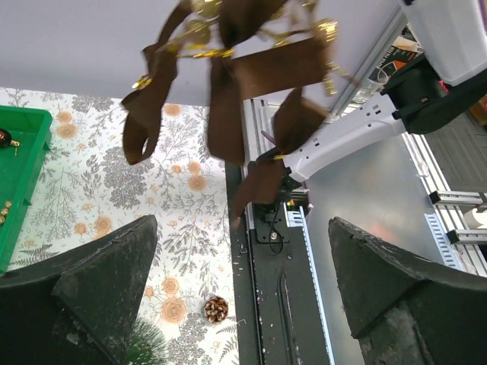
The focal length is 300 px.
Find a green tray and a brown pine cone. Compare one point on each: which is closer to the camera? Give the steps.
Green tray: at (27, 125), depth ~ 59.4 cm
Brown pine cone: at (215, 306), depth ~ 49.5 cm
Compare the depths: 49.5 < 59.4
Answer: brown pine cone
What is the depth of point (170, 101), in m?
0.751
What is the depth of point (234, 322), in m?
0.522
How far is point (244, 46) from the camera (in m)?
0.680
